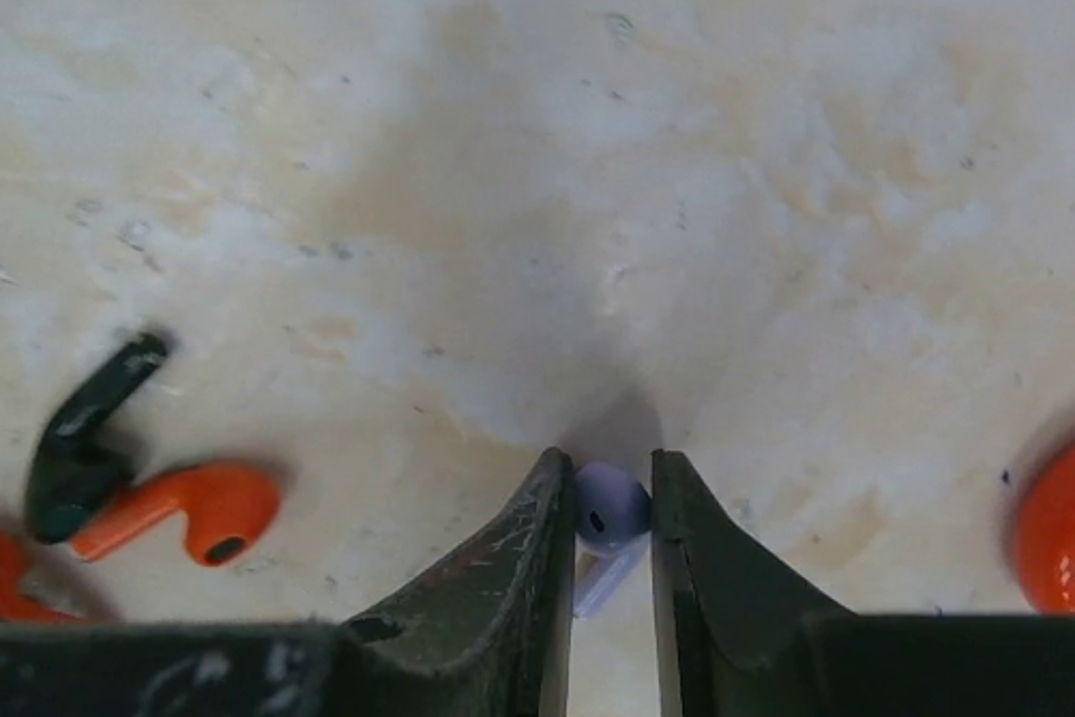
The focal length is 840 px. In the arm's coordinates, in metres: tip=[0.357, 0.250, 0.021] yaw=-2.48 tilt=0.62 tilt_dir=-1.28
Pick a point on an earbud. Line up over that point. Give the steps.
Earbud: pixel (228, 501)
Spot straight below the gripper: (620, 466)
Offset right in the picture ≈ -0.063 m
Offset up in the picture ≈ 0.004 m
Picture right, in the arm's axes = (cos(yaw), sin(yaw)) = (cos(-2.48), sin(-2.48)) = (-0.789, -0.614)
Picture up, in the arm's axes = (-sin(yaw), cos(yaw)) = (0.614, -0.789)
Move = offset right × picture right + offset up × picture up = -0.063 × (-0.789, -0.614) + 0.004 × (0.614, -0.789) = (0.052, 0.036) m
Target = tip + move = (0.357, 0.250) + (0.052, 0.036) = (0.409, 0.286) m
Distance to move = √(0.052² + 0.036²) = 0.063 m
Lined up already (within 0.02 m)? 0.063 ≥ 0.02, so no
